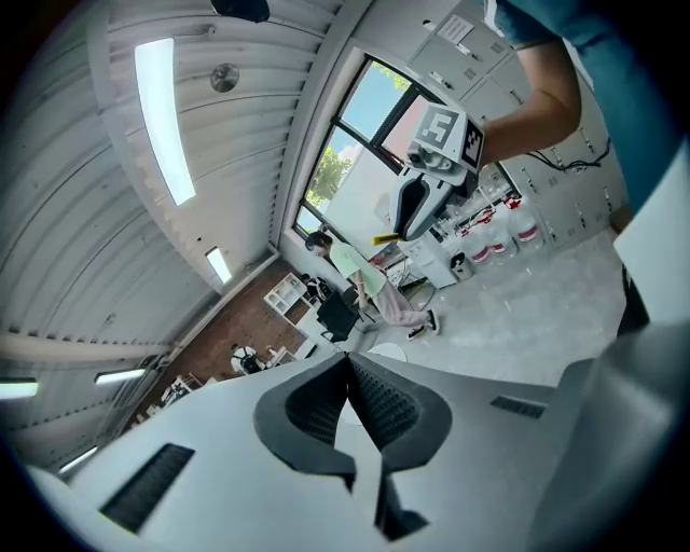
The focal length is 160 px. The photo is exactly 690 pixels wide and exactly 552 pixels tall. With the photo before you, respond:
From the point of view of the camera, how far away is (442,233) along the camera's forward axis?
2.19 m

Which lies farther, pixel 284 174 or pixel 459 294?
pixel 284 174

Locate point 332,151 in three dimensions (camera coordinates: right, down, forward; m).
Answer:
(-0.236, -2.061, 2.441)

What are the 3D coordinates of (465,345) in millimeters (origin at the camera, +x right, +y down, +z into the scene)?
(1177, 744, 1319)

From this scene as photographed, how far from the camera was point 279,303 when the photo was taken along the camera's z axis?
180.56 inches

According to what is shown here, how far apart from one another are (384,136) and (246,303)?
518.9cm

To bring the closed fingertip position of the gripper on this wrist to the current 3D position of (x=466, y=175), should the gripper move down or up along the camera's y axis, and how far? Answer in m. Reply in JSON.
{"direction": "up", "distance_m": 0.179}

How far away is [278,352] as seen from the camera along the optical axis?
3.97m

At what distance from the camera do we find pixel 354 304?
365.7cm

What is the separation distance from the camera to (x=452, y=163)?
168 millimetres

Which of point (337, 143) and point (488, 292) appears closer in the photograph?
point (488, 292)

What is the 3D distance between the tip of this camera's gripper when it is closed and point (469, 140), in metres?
0.27

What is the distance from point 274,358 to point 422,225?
15.741 feet

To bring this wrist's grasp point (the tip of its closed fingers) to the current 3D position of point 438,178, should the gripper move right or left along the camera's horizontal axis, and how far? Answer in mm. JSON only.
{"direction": "right", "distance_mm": 120}

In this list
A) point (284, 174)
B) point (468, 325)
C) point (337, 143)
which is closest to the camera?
point (468, 325)

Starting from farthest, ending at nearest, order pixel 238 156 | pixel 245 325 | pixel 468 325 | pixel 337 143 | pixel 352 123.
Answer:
pixel 245 325
pixel 337 143
pixel 352 123
pixel 238 156
pixel 468 325

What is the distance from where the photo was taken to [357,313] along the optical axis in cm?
294.6

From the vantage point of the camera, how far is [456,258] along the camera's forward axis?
2104mm

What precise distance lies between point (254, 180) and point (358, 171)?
1774 mm

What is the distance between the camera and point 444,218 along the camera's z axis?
83.80 inches

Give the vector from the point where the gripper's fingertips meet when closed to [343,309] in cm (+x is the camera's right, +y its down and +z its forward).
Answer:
(-5.8, 63.2, 266.8)

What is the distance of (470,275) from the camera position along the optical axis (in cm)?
190.2

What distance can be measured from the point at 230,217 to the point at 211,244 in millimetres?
624

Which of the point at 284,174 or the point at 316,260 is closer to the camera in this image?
the point at 284,174

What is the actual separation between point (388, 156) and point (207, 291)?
476.2cm

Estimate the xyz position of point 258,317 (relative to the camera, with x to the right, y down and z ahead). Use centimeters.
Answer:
(-261.0, 139.5, 438.9)

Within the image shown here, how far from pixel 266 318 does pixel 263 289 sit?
904mm
